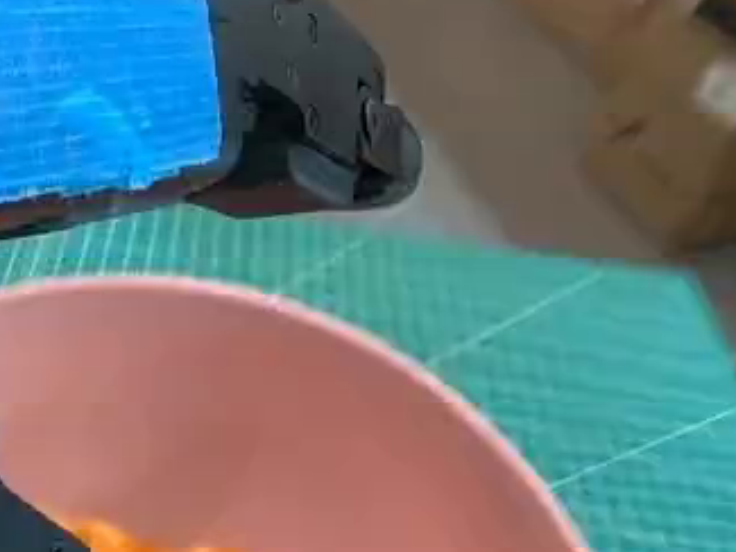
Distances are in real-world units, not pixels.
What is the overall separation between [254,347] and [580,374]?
21.0cm

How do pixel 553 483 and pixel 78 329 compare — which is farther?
pixel 553 483

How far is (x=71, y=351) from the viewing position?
9.09 inches

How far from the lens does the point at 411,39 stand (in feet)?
7.28

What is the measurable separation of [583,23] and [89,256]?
1.95 metres

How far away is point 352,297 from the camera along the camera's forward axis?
1.346 feet

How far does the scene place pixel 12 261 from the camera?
0.37m

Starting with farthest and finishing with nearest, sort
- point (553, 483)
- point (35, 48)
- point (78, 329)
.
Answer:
point (553, 483)
point (78, 329)
point (35, 48)

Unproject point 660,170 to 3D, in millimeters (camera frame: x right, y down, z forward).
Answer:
(530, -191, 1760)

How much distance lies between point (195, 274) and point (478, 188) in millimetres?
1422

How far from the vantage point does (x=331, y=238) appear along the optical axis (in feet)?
1.45

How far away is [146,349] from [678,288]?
12.88 inches

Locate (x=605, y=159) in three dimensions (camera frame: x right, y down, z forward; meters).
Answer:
(0.462, -0.228, 1.877)

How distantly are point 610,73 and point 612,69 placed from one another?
11 millimetres

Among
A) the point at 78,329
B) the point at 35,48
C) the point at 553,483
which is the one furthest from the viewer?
the point at 553,483

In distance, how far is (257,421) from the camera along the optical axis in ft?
0.82

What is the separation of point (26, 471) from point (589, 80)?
6.977ft

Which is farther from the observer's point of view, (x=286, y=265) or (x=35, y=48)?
(x=286, y=265)

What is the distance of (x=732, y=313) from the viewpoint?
65.38 inches

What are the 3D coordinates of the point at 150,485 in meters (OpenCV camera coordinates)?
(-0.062, 0.060, 0.247)

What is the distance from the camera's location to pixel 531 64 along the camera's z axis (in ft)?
7.41

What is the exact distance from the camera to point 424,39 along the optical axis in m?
2.23
